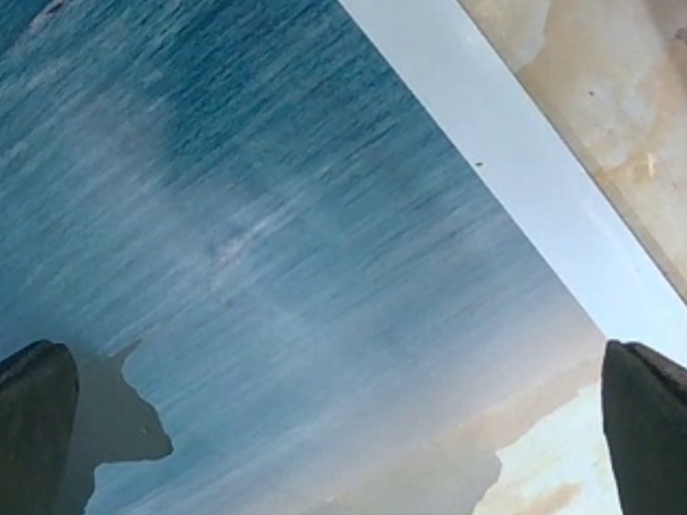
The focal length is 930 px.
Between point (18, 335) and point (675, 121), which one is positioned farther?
point (18, 335)

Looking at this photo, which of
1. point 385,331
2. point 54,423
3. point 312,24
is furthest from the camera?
point 385,331

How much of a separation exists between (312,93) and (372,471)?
9.0cm

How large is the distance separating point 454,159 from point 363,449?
0.236 ft

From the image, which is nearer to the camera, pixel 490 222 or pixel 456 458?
pixel 490 222

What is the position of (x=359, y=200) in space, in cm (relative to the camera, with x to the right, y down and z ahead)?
(0.3, -1.1, 18.5)

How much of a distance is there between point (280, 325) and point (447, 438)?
4.7cm

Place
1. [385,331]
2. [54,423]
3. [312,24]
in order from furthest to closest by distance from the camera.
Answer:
[385,331] > [312,24] > [54,423]

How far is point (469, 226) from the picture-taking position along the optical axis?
187mm

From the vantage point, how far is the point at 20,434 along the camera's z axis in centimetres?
12.3

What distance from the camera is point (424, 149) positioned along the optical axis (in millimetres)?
180

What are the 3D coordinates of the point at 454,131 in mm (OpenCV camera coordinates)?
(21, -24, 179)

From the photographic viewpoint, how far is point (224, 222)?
0.188 meters

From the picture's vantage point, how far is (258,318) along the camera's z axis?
0.648ft

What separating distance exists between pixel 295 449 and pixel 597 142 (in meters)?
0.095

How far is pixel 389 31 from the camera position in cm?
17.0

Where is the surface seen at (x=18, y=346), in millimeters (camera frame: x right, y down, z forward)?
(-71, 19, 202)

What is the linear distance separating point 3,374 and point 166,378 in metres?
0.079

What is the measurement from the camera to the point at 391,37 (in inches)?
6.72

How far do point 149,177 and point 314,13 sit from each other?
4.6cm

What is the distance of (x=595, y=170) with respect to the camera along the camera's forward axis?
18.3 centimetres

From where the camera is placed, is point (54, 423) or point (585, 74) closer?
point (54, 423)

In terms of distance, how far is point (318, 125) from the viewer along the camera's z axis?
17.9 cm
